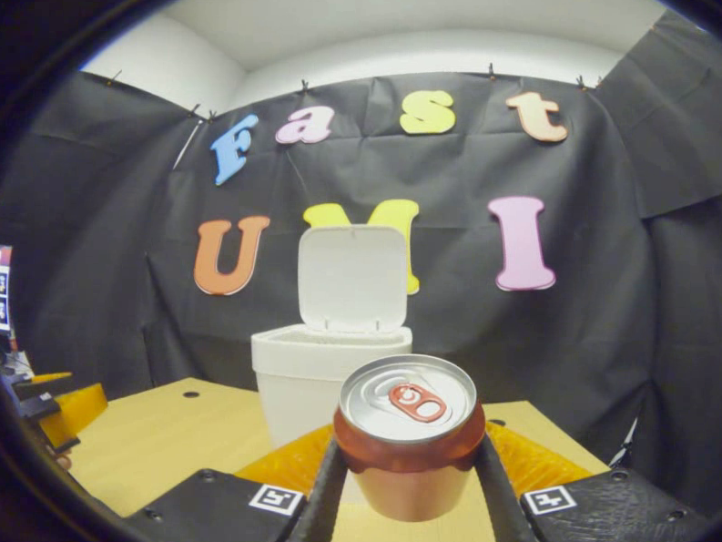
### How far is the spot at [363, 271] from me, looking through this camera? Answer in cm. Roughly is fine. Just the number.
49

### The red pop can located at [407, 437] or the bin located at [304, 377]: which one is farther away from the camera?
bin

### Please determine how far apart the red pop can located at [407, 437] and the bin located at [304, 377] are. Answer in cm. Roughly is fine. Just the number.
25

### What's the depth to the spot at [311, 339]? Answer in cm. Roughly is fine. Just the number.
47

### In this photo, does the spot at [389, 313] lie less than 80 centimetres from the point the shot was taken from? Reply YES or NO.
YES

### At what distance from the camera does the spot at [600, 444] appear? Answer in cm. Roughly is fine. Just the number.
51

